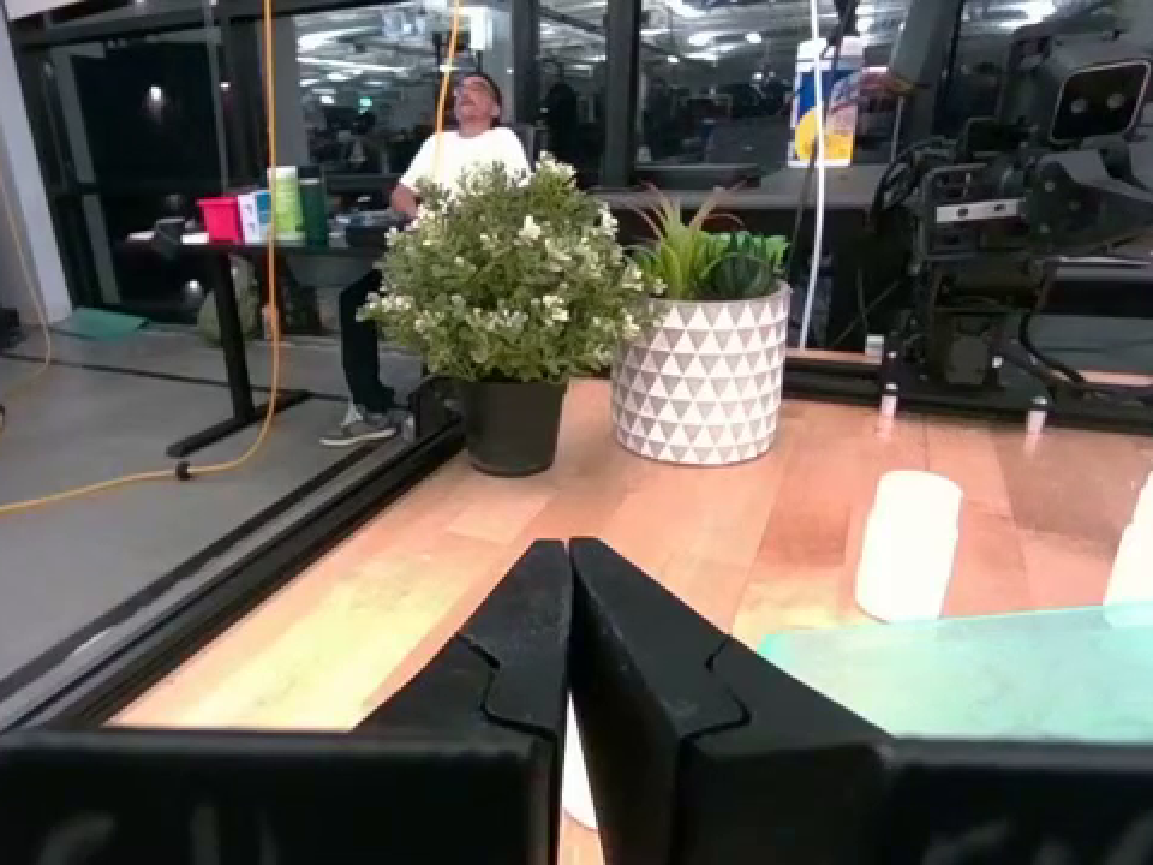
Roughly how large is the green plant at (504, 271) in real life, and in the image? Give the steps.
Physical size ≈ 15.3 cm
Edges: (421, 209), (611, 352)
Size in the image = √((611 − 421)² + (352 − 209)²) = 238 px
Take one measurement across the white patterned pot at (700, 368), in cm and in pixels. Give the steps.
Physical size ≈ 11.7 cm
Edges: (691, 461), (704, 301)
Size in the image = √((704 − 691)² + (461 − 301)²) = 161 px
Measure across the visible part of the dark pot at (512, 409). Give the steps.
Physical size ≈ 6.5 cm
Edges: (467, 428), (558, 428)
Size in the image = 558 − 467 = 91 px
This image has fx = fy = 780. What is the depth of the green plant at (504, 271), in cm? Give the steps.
Distance = focal length × physical size ÷ size in the image = 780 × 15.3 ÷ 238 = 50.1 cm
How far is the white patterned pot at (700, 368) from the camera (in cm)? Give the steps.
Distance = focal length × physical size ÷ size in the image = 780 × 11.7 ÷ 161 = 56.7 cm
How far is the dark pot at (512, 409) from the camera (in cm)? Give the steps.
Distance = focal length × physical size ÷ size in the image = 780 × 6.5 ÷ 91 = 55.7 cm
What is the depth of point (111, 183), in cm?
427.6
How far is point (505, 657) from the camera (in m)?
0.07
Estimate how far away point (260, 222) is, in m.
2.31
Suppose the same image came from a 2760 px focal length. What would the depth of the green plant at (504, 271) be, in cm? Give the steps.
Distance = focal length × physical size ÷ size in the image = 2760 × 15.3 ÷ 238 = 177.4 cm
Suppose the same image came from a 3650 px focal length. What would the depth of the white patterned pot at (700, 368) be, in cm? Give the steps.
Distance = focal length × physical size ÷ size in the image = 3650 × 11.7 ÷ 161 = 265.2 cm
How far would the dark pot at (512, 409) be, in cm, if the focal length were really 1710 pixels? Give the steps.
Distance = focal length × physical size ÷ size in the image = 1710 × 6.5 ÷ 91 = 122.1 cm
